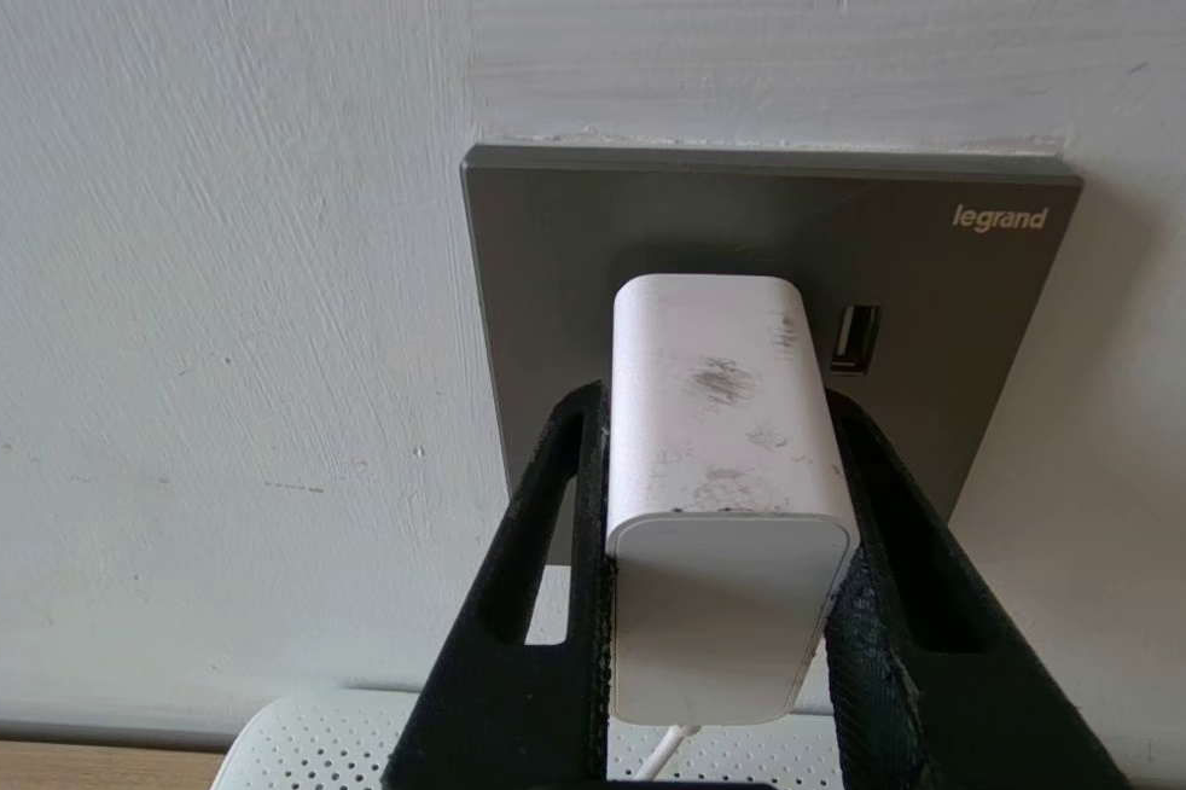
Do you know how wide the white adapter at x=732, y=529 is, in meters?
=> about 0.028 m
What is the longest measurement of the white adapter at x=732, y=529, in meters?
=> about 0.069 m
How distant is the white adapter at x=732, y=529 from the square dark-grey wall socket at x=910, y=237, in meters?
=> about 0.051 m
